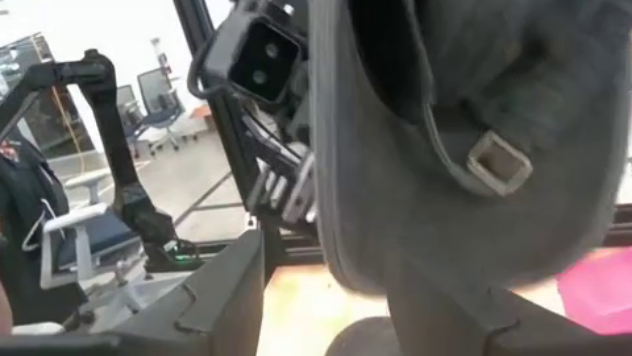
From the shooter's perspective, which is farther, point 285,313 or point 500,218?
point 285,313

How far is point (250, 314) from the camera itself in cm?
8.0

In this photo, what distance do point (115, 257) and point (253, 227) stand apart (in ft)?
4.686

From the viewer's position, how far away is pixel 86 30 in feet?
13.197

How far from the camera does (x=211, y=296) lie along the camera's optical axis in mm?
66

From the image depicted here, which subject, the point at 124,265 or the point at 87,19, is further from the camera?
the point at 87,19

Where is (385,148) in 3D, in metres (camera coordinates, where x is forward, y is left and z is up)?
(0.172, -0.027, 0.012)

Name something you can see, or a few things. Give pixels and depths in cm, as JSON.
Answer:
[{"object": "hat", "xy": [462, 94], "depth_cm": 19.2}]

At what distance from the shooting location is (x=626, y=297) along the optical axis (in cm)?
48.3

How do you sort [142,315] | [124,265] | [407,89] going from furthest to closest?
[124,265]
[407,89]
[142,315]

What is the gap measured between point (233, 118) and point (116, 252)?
147.5 centimetres

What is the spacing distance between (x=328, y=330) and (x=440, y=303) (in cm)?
51.0

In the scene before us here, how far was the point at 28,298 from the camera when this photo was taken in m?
1.592

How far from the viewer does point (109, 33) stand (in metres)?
4.138

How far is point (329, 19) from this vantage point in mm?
133

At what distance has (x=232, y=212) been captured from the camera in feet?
10.488

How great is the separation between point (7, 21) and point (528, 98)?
188.60 inches

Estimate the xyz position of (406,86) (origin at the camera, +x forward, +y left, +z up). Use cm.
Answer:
(17.2, -3.6, 3.7)
